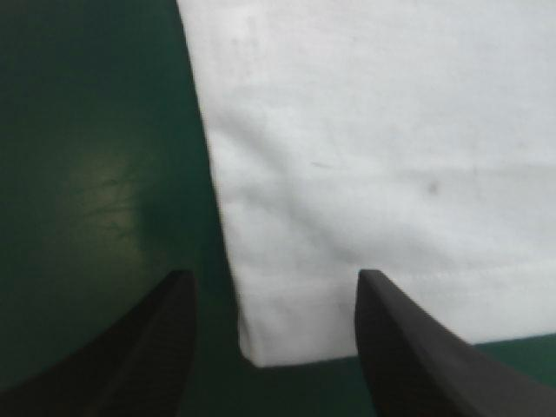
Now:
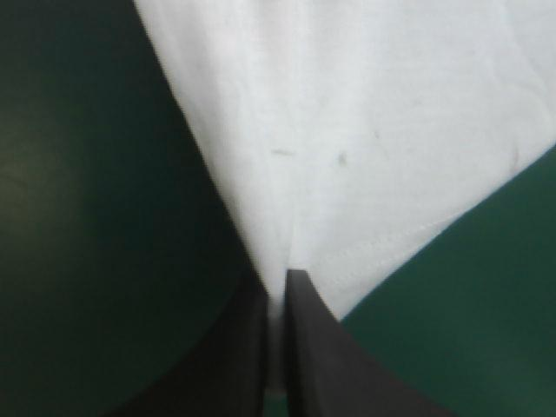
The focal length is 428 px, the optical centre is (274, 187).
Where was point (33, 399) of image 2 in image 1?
out of view
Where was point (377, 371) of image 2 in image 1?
on the gripper
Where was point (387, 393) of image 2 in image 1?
on the gripper
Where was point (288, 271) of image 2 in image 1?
on the gripper
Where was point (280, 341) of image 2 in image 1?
on the gripper
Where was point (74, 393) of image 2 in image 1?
out of view
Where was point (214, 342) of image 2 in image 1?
on the gripper
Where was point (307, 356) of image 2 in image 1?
on the gripper
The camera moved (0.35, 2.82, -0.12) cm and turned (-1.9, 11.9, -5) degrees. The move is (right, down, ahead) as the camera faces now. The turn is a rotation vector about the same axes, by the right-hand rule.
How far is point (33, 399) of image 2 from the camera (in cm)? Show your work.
In image 1: out of view, so can't triangulate
Depth ≈ 14.4 cm
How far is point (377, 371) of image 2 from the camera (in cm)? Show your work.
In image 1: it moves with the camera, so can't triangulate
Depth ≈ 7.1 cm
